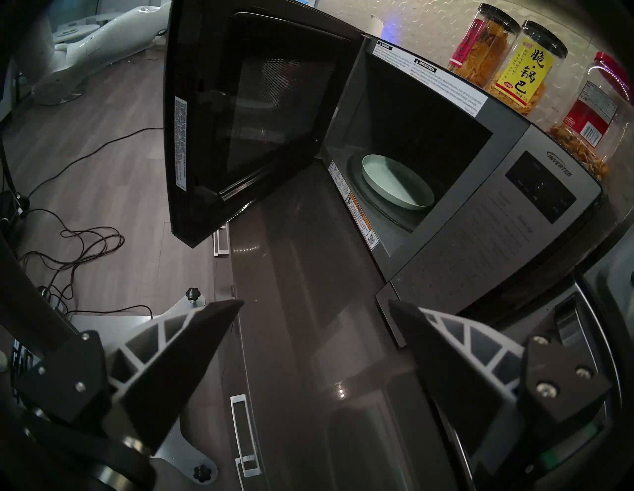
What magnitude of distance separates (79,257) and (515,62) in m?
1.73

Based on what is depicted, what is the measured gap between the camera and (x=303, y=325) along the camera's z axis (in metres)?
0.32

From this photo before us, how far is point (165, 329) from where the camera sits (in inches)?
3.02

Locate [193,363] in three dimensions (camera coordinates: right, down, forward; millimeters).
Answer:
(-44, 45, 82)

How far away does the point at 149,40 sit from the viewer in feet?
9.75

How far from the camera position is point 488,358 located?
6.2 cm

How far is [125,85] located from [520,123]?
12.076 ft

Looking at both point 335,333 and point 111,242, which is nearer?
point 335,333

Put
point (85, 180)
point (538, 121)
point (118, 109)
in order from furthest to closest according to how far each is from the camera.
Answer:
point (118, 109) → point (85, 180) → point (538, 121)

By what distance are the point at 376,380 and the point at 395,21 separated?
1205 millimetres

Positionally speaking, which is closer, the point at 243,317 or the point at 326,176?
the point at 243,317

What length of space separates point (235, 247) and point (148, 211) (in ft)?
4.40

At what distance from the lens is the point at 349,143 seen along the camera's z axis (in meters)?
0.61

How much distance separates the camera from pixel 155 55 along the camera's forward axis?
3277 millimetres

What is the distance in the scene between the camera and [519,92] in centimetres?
32.4

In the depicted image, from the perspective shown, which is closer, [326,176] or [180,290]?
[326,176]

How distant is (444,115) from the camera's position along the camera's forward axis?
1.994 ft

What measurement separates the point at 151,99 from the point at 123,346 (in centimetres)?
316.1

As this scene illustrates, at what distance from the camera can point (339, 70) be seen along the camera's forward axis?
45.3 cm

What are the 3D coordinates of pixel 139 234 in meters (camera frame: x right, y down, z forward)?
(-0.965, -0.030, 1.239)

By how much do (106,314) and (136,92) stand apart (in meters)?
2.65

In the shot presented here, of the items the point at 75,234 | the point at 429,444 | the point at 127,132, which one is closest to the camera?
the point at 429,444

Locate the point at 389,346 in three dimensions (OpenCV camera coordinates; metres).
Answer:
(0.109, 0.153, 0.333)
